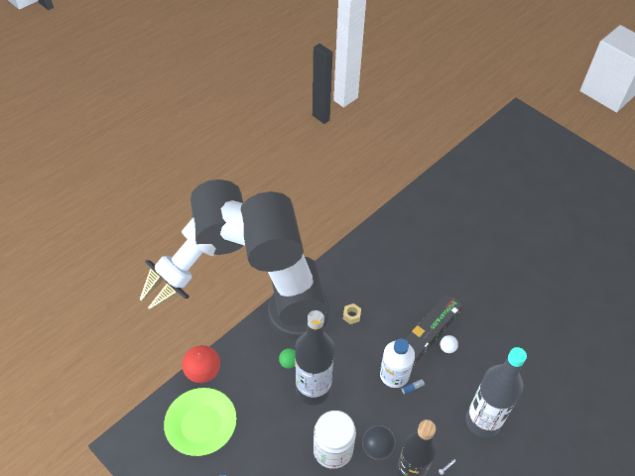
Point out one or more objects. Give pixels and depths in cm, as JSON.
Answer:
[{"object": "ball", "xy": [288, 358], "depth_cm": 152.2}, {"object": "plate", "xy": [199, 421], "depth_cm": 147.4}, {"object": "bottle", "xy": [418, 451], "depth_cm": 127.6}]

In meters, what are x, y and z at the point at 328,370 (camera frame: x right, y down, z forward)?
(0.023, 0.262, 1.399)

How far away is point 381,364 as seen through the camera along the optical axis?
59.72 inches

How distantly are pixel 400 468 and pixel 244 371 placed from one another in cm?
39.7

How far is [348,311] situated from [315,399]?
0.792 ft

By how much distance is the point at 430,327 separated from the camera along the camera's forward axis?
157.3 cm

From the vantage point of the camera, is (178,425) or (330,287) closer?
(178,425)

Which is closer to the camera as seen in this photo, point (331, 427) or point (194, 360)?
point (331, 427)

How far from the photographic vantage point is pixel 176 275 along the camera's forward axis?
1435 mm

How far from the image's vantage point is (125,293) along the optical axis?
2.675m

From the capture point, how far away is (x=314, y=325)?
1.277 m

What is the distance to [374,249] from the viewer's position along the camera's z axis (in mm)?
1747

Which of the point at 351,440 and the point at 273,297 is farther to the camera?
the point at 273,297

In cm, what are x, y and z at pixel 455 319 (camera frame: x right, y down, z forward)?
(32.1, 19.0, 163.1)

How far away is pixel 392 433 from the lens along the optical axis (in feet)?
4.640

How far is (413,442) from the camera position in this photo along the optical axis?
127.9 cm

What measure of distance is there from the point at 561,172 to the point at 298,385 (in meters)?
0.970

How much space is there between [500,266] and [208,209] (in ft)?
2.446
